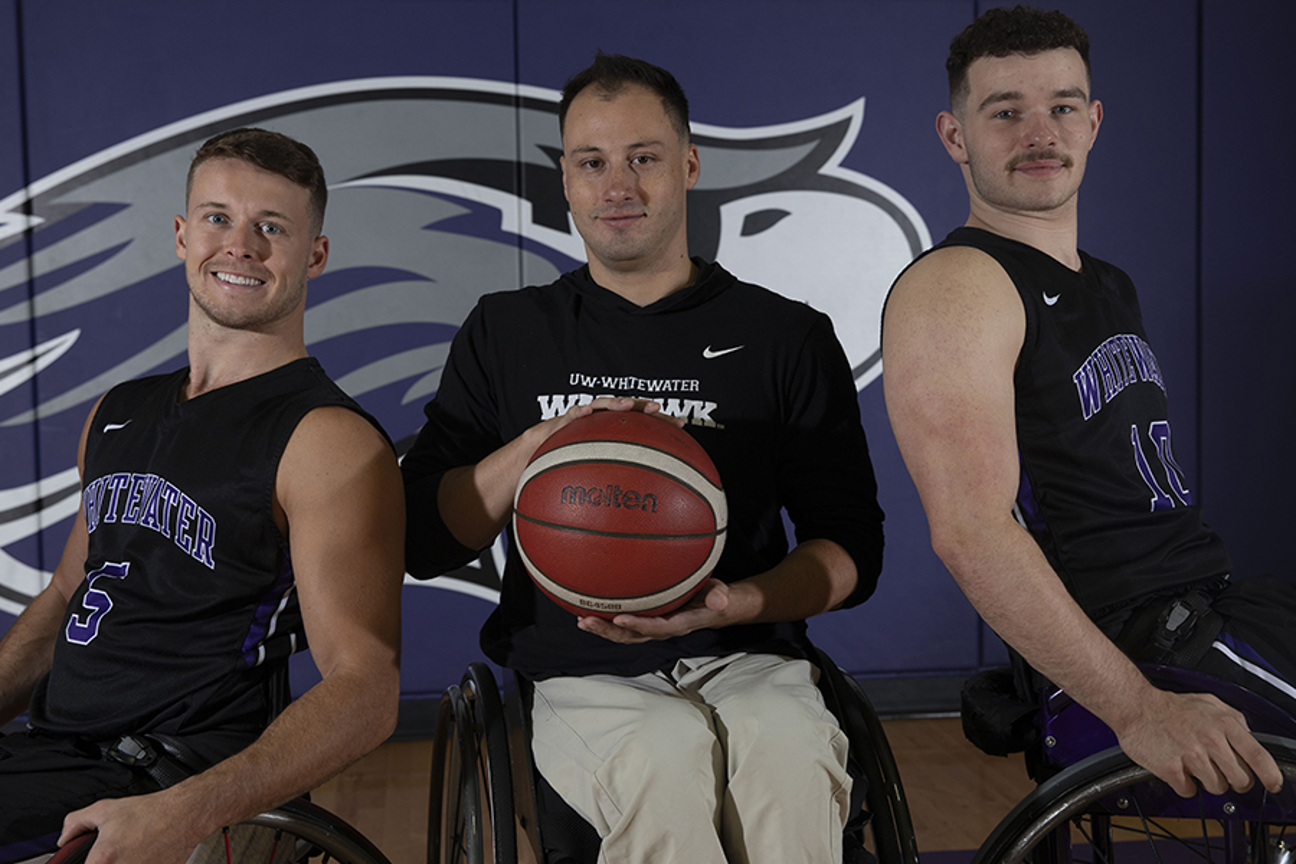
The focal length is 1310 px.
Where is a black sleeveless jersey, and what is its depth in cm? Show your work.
Location: (183, 560)
Endpoints: (137, 730), (229, 385)
Size in the image = √((229 - 137)² + (730 - 385)²) = 357 px
Physical size ≈ 44.1 cm
Depth = focal length · physical size / size in the image = 1310 · 44.1 / 357 = 161.8 cm
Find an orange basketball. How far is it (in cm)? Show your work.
Location: (619, 514)
Endpoints: (513, 514), (726, 514)
Size in the image = 726 - 513 = 213 px
Physical size ≈ 24.8 cm
Depth = focal length · physical size / size in the image = 1310 · 24.8 / 213 = 152.5 cm
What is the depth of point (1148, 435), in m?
1.672
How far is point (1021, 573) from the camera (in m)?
1.516
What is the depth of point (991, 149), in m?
1.712
